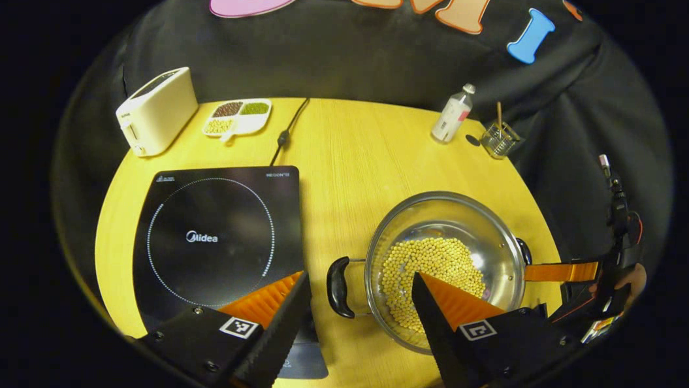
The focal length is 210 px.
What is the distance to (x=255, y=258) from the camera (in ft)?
0.697

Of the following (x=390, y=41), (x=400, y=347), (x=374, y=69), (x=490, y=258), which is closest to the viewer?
(x=400, y=347)

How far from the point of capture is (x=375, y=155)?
1.344ft

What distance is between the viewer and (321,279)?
0.251m

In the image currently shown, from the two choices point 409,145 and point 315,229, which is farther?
point 409,145

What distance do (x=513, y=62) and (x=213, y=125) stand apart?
823mm

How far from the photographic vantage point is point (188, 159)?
0.333m

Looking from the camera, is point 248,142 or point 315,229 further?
point 248,142

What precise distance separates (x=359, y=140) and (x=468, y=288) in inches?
14.85

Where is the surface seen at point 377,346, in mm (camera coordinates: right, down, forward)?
(36, 226, 200)

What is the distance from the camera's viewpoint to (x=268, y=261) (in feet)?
0.700

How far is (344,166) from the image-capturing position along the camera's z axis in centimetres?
37.8

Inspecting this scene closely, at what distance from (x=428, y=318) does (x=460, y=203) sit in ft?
0.718

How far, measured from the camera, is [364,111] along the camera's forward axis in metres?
0.498

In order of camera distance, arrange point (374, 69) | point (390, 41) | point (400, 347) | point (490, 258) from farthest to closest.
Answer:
point (374, 69), point (390, 41), point (490, 258), point (400, 347)

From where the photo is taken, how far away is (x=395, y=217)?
0.792 ft

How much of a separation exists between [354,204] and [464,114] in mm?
338

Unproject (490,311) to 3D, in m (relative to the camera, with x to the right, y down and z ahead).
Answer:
(0.074, 0.071, 0.072)

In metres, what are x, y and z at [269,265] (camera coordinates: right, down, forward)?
(-0.085, 0.090, 0.211)

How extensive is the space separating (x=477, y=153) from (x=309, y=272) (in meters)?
0.532

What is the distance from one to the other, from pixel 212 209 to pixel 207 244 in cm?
5.5

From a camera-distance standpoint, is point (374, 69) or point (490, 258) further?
point (374, 69)

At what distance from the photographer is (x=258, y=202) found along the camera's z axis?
26.1 centimetres
